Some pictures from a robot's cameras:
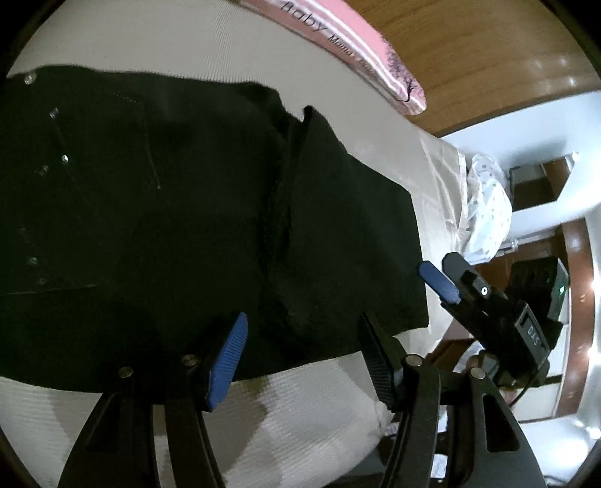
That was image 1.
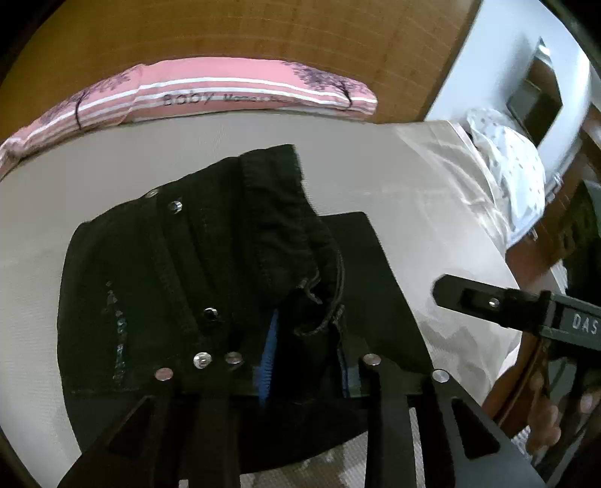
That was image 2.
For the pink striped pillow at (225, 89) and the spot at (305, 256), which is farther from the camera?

The pink striped pillow at (225, 89).

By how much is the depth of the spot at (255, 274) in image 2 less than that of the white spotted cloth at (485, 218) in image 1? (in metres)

0.746 metres.

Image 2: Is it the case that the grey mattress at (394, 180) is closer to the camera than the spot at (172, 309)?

No.

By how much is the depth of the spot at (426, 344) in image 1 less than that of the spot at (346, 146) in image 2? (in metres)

0.063 metres.

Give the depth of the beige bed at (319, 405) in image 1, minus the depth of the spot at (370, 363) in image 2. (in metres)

0.088 metres.

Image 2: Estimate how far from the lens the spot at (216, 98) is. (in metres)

Approx. 0.335 metres.

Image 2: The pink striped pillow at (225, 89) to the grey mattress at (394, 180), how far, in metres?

Approx. 0.352 metres.

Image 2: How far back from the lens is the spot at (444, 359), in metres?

Approx. 0.186 metres.

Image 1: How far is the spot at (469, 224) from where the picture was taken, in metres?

Approx. 0.857 metres.

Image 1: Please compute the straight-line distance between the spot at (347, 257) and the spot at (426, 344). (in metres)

Approx. 0.265 metres.

